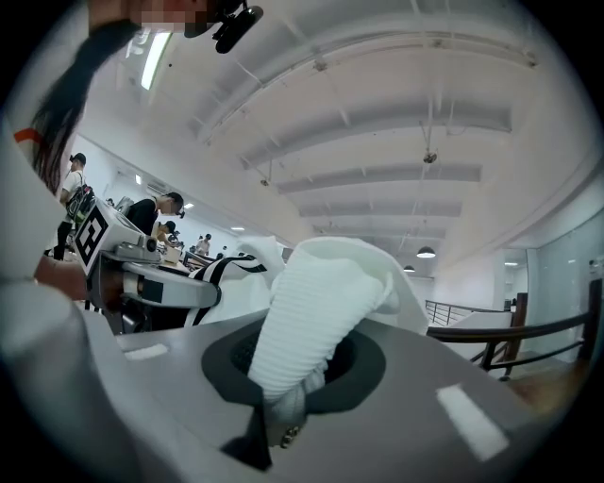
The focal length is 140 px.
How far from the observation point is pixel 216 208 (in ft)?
10.010

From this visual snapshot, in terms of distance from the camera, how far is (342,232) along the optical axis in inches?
215.61

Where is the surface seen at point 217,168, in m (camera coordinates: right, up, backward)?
(-1.965, 1.629, -2.891)

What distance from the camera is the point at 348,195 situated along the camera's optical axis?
385.0cm

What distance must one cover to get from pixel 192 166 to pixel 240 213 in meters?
1.589

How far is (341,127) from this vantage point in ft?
6.732

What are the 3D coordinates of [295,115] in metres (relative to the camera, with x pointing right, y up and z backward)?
(-0.089, 2.066, -1.983)

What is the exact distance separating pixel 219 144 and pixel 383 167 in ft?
12.328

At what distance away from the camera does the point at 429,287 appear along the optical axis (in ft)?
13.427

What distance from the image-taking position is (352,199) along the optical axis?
13.036 ft

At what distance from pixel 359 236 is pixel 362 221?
861 mm

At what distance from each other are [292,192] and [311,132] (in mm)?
2146

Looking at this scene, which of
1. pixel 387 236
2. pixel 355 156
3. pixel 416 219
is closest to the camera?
pixel 355 156

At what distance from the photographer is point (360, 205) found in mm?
4075

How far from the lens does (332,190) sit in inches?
149.53

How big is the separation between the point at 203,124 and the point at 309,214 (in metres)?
3.999

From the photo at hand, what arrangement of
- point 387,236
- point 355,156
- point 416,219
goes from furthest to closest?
point 387,236, point 416,219, point 355,156

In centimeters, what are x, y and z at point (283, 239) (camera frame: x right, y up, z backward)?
(-58.8, -5.3, -474.9)

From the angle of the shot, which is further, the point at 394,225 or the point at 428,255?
the point at 394,225

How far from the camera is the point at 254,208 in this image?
3.818 meters

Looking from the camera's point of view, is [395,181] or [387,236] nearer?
[395,181]

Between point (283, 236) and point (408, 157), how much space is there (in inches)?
156.91
